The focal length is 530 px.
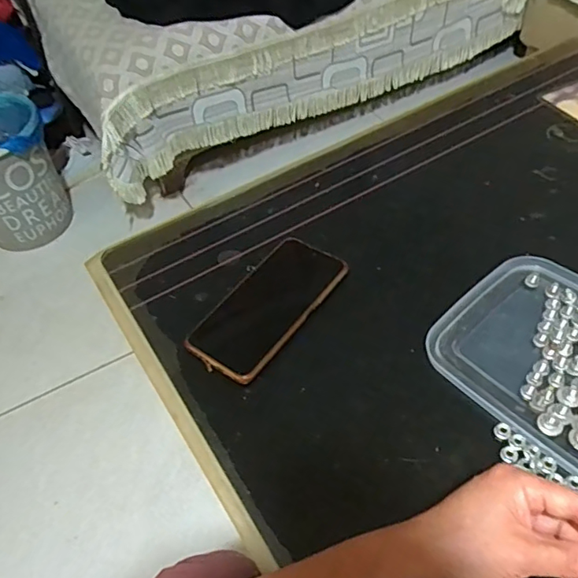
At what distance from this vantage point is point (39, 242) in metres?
1.079

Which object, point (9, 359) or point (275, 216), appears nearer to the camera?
point (275, 216)

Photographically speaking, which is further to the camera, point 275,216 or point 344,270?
point 275,216

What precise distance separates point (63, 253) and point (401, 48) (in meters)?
0.883

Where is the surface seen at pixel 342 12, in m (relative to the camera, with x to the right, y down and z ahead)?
(0.110, -0.572, 1.123)

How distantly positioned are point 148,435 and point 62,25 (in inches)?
32.03

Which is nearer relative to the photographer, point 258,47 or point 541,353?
point 541,353

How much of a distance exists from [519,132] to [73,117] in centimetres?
98.4

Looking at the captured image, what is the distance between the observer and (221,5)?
1038 mm

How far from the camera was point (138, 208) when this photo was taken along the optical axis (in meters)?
1.166

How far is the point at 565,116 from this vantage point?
65.0 centimetres

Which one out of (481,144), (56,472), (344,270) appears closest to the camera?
(344,270)

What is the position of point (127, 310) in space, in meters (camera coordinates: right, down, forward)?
(-0.154, 0.021, 0.500)

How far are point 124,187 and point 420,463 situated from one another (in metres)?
0.836

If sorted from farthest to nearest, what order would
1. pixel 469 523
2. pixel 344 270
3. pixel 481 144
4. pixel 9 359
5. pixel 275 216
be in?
pixel 9 359, pixel 481 144, pixel 275 216, pixel 344 270, pixel 469 523

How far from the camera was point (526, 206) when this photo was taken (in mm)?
556

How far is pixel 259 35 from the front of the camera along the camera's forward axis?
105.3cm

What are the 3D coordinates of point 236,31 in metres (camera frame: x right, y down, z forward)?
(-0.102, -0.496, 1.036)

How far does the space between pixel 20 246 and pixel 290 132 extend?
68.2cm

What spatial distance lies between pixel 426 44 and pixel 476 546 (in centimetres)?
124.6

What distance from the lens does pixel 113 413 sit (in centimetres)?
87.8

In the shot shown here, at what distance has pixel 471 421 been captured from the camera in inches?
16.10

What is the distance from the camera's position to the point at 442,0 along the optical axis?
1.221 meters
